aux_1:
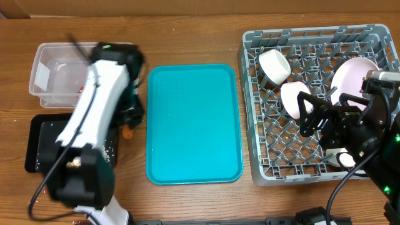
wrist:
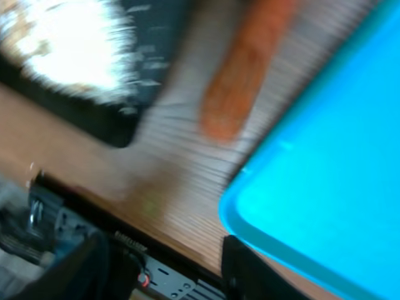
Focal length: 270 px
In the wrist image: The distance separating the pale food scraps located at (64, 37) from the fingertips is 193 mm.
